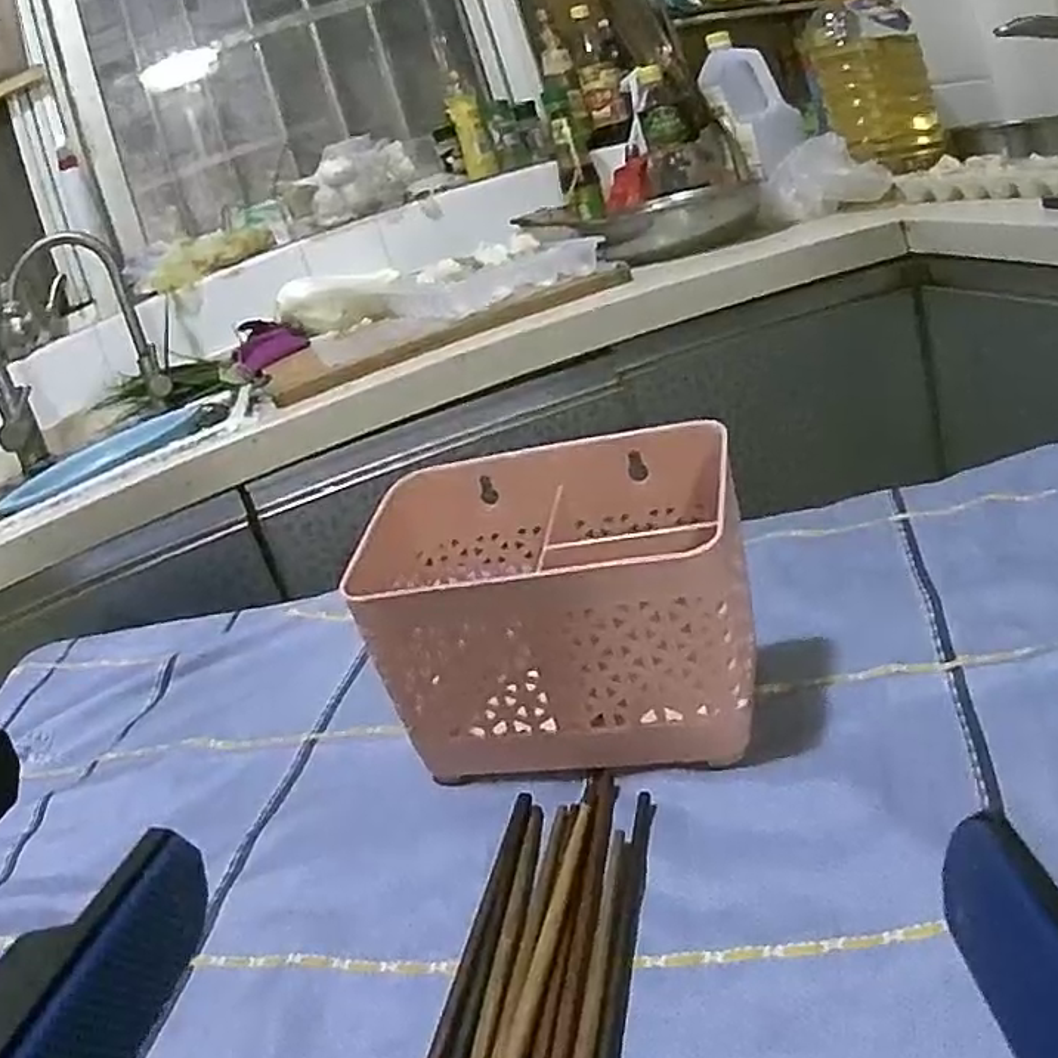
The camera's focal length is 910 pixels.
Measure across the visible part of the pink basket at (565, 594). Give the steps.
Real size ≈ 15.3 cm
Opposite edges: (527, 448), (569, 775)
Size in pixels = √((569 − 527)² + (775 − 448)²) = 330 px
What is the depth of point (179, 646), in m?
0.63
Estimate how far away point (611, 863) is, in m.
0.34
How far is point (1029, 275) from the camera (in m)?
0.76
